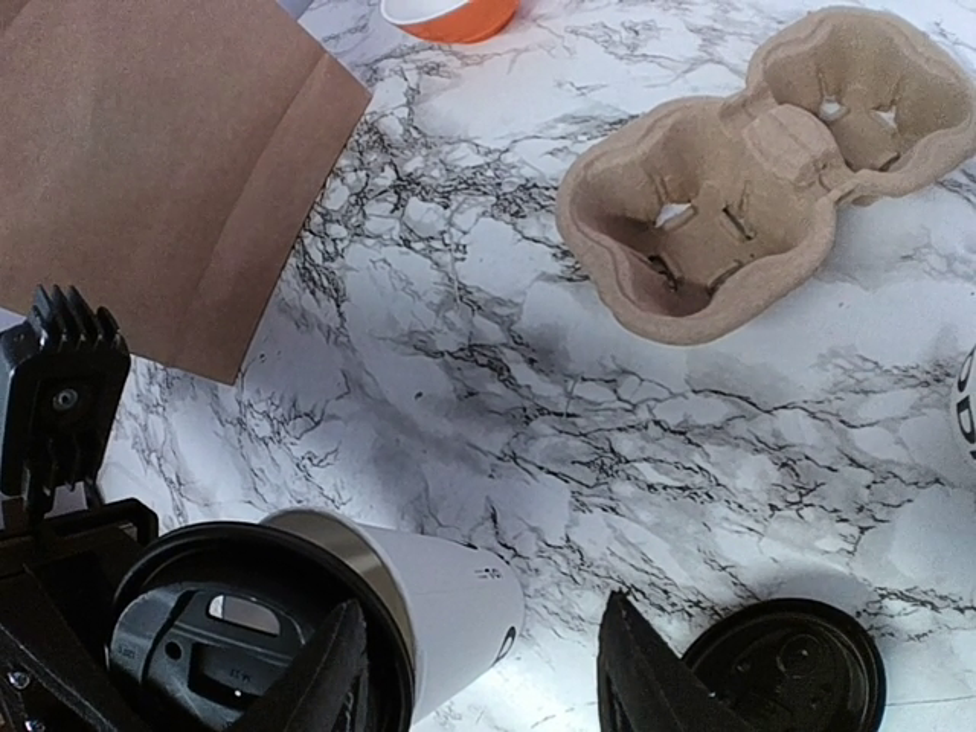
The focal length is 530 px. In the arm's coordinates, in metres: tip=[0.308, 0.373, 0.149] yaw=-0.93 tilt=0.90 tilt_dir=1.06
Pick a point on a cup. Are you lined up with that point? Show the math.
Cup: at (452, 598)
Going straight down, the gripper lands at: (623, 576)
Error right in the picture ≈ -0.041 m
Error up in the picture ≈ -0.001 m
Picture right, in the arm's axes = (cos(yaw), sin(yaw)) = (cos(-0.93), sin(-0.93)) = (0.598, -0.802)
Picture up, in the arm's axes = (-sin(yaw), cos(yaw)) = (0.802, 0.598)
Move = error right × picture right + error up × picture up = -0.041 × (0.598, -0.802) + (-0.001) × (0.802, 0.598) = (-0.025, 0.032) m
New position = tip + move = (0.308, 0.373) + (-0.025, 0.032) = (0.283, 0.405) m
Length of the move = √((-0.025)² + 0.032²) = 0.041 m
Lined up (within 0.02 m)? 0.041 ≥ 0.02, so no
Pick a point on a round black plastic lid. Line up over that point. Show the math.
Round black plastic lid: at (795, 664)
Going straight down, the gripper lands at: (623, 576)
Error right in the picture ≈ 0.074 m
Error up in the picture ≈ -0.044 m
Picture right, in the arm's axes = (cos(yaw), sin(yaw)) = (cos(-0.93), sin(-0.93)) = (0.598, -0.802)
Picture up, in the arm's axes = (-sin(yaw), cos(yaw)) = (0.802, 0.598)
Move = error right × picture right + error up × picture up = 0.074 × (0.598, -0.802) + (-0.044) × (0.802, 0.598) = (0.009, -0.086) m
New position = tip + move = (0.308, 0.373) + (0.009, -0.086) = (0.317, 0.287) m
Length of the move = √(0.009² + (-0.086)²) = 0.086 m
Lined up to begin with (within 0.02 m)? 0.086 ≥ 0.02, so no
